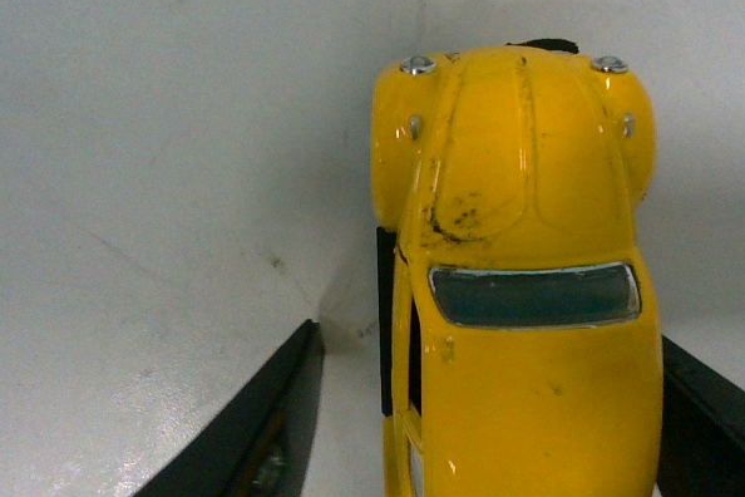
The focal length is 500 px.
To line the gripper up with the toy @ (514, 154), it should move 0.009 m to the right and 0.040 m up.
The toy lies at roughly 0.074 m from the camera.
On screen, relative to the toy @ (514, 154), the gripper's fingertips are lower.
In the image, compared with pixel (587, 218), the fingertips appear lower.
